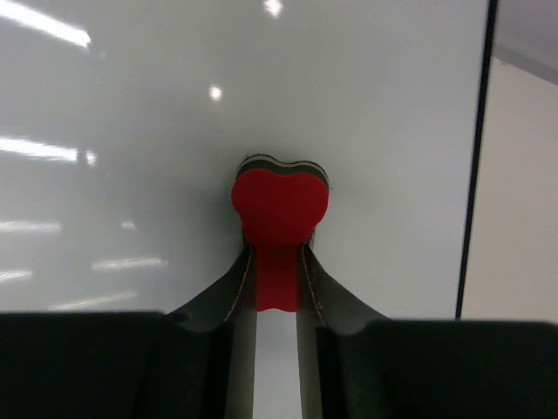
Q: Find the distance between the point at column 222, row 72 and the camera. (Unit: m) Number only.
A: 0.131
Q: If you measured straight from the point at column 116, row 264 to the red eraser at pixel column 279, row 205 with a ruler, what would you get, in m? Number only.
A: 0.079
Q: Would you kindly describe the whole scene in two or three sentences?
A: A red object with a rounded, lobed top and a dark layer behind it sits against a shiny white or grey surface that reflects several bright lights. Two dark gripper fingers reach up from the bottom of the view on either side of its lower part. A thin dark line runs along the right, with a plain pale area beyond it.
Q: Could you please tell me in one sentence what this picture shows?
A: A robot gripper's two dark fingers are at a red, bone-shaped object set against a glossy whitish surface.
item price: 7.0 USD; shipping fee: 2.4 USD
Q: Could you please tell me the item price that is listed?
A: 7.0 USD
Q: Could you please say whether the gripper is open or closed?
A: The gripper is partly closed, with its fingers around the lower part of the red object.
Q: The red eraser at pixel column 279, row 205 is less than 0.4 m from camera, true?
A: yes
Q: How far apart, point to point, are the point at column 202, row 30 and the point at column 302, row 181, in m? Number only.
A: 0.068
